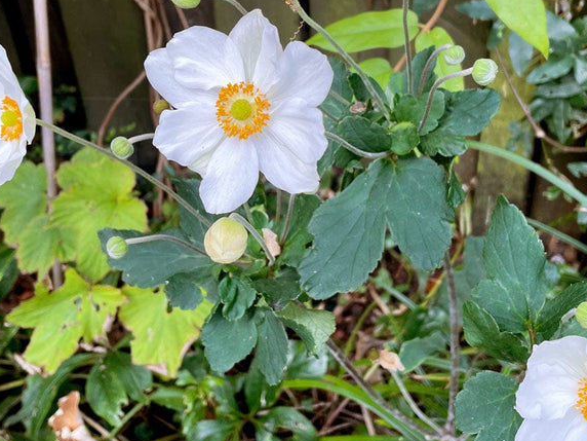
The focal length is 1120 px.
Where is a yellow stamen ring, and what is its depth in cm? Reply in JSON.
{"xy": [241, 110], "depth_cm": 41.8}
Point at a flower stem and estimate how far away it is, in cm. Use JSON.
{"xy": [128, 166], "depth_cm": 44.8}
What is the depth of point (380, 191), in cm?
43.0
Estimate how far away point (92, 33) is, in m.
0.766
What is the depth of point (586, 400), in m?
0.416
